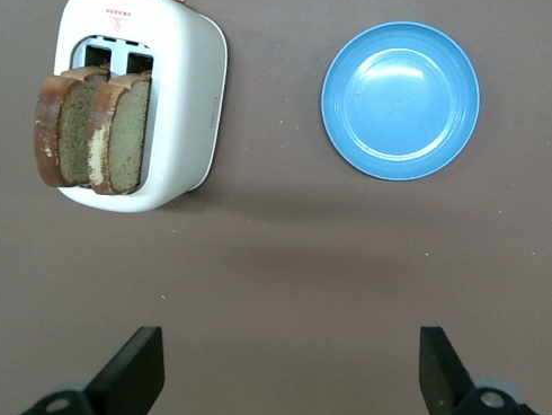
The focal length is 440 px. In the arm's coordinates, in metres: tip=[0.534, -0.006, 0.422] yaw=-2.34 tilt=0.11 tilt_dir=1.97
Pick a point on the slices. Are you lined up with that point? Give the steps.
Slices: at (90, 129)
Where the gripper would land: (326, 157)
Offset right in the picture ~ -0.184 m
Offset up in the picture ~ 0.063 m
Picture right, in the arm's axes = (cos(yaw), sin(yaw)) = (cos(-2.34), sin(-2.34)) = (-0.696, -0.718)
Picture up, in the arm's axes = (-sin(yaw), cos(yaw)) = (0.718, -0.696)
Move = offset right * picture right + offset up * picture up = -0.184 * (-0.696, -0.718) + 0.063 * (0.718, -0.696) = (0.173, 0.088) m
Target = tip + move = (0.534, -0.006) + (0.173, 0.088) = (0.707, 0.082) m
Distance to move = sqrt(0.173**2 + 0.088**2) = 0.194 m
Lined up (within 0.02 m)? 0.194 >= 0.02, so no
